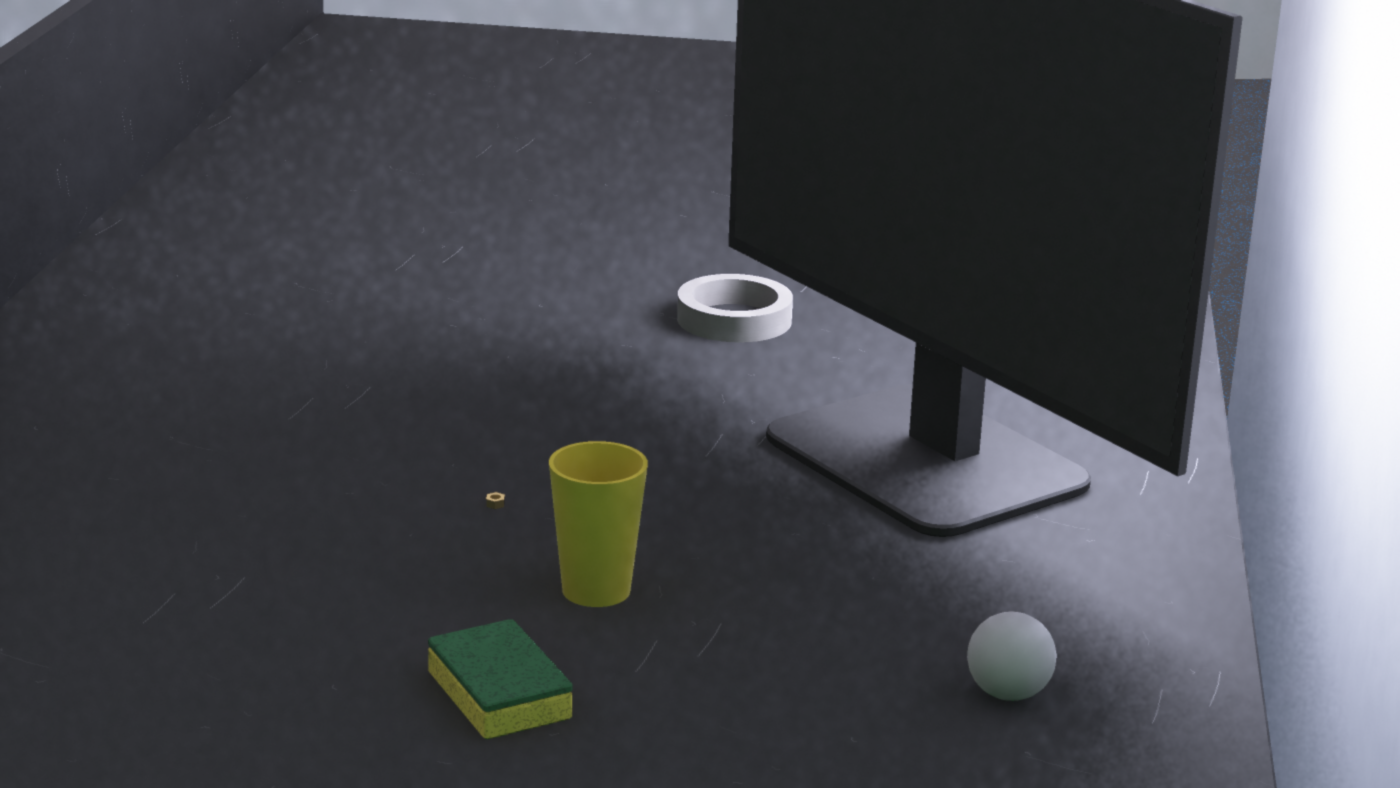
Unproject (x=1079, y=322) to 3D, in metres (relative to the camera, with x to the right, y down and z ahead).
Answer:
(0.266, -0.050, 1.716)

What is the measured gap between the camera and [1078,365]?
1727 millimetres

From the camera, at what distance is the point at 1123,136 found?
1641mm

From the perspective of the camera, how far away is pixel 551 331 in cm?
211.8

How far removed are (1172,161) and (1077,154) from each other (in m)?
0.089

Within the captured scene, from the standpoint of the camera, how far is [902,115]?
1.826 metres

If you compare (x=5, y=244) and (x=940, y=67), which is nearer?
(x=940, y=67)

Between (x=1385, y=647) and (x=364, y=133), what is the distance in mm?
1267

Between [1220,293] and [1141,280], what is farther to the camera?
[1220,293]

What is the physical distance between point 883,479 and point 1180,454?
0.264 metres

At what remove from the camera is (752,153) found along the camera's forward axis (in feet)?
6.539

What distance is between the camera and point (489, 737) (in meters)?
1.513

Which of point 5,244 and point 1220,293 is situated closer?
point 5,244

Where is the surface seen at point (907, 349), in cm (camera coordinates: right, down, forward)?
(17.8, -3.8, 210.6)

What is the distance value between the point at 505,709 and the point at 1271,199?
5.111 ft

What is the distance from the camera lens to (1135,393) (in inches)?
66.35

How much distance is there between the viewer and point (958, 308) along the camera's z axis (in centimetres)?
182.1
